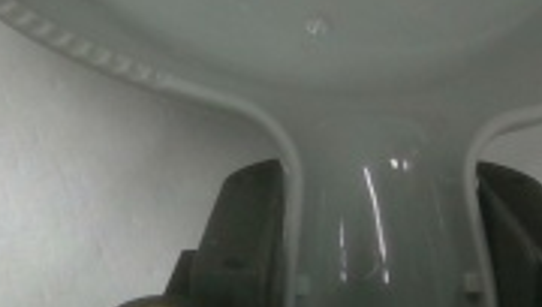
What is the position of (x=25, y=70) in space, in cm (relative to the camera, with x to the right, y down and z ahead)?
(-4.7, -1.6, 12.9)

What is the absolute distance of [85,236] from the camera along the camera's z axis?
0.134 m

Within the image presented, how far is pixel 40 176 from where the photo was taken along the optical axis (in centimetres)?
13.7

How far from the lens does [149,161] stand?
0.419ft

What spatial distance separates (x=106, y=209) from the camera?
0.437 ft

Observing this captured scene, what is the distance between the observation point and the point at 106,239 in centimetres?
13.5

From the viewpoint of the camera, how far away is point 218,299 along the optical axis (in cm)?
7.8

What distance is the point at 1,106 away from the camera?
13.5cm

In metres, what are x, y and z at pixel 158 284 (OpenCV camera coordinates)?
(-0.021, 0.025, 0.123)

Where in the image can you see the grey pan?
[308, 25]

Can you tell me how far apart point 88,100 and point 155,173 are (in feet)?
0.064

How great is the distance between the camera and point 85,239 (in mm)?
134
